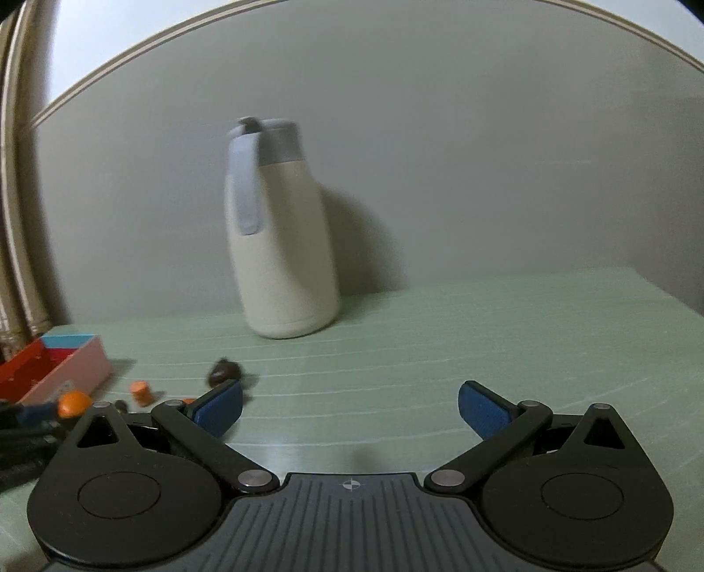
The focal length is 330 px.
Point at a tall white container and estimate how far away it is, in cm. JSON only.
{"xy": [277, 227], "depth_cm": 34.7}
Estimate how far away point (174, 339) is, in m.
0.442
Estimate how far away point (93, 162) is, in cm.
47.8
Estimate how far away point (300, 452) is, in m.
0.228
